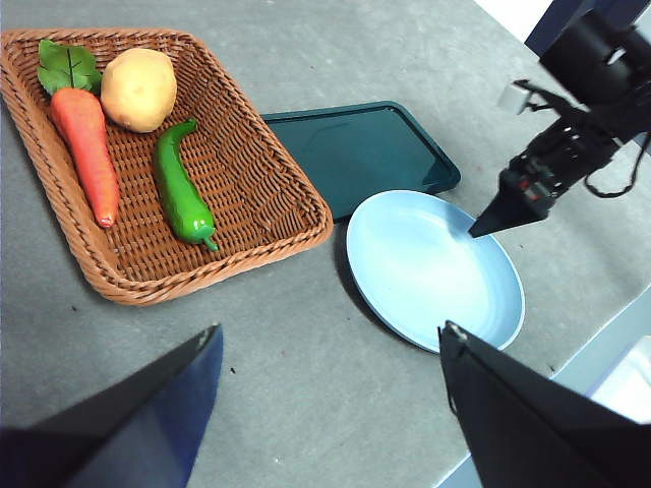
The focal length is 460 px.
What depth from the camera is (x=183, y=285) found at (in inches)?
12.23

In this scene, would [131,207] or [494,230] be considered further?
[494,230]

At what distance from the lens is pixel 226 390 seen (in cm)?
34.3

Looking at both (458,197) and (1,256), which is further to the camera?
(458,197)

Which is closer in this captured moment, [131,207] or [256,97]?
[131,207]

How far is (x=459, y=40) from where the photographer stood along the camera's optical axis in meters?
0.899

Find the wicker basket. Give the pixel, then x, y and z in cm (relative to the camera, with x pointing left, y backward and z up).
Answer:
[265, 231], at (6.3, -43.1, 1.3)

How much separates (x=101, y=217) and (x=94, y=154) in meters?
0.061

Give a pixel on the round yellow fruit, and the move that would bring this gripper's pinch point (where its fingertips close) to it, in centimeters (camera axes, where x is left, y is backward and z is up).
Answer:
(139,88), offset (17.1, -27.7, 16.5)

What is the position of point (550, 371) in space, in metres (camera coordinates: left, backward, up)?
(-0.220, -0.471, -0.129)

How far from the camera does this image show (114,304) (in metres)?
0.352

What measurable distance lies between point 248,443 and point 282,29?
0.583 metres

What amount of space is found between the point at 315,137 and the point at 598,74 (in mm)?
300

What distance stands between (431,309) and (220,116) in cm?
28.7

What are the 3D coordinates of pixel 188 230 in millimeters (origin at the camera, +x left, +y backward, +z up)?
(116, -371, 12)

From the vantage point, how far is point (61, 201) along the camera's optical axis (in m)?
0.316

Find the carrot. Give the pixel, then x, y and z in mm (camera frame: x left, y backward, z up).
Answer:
(86, 147), at (200, -377, 79)

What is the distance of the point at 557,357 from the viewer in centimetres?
48.6

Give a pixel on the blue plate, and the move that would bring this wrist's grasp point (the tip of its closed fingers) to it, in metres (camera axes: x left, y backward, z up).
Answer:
[407, 305], offset (-0.072, -0.316, -0.032)

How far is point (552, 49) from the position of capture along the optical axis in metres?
0.369

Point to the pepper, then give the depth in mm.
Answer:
(182, 186), 388 mm

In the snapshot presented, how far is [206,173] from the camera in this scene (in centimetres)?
44.6
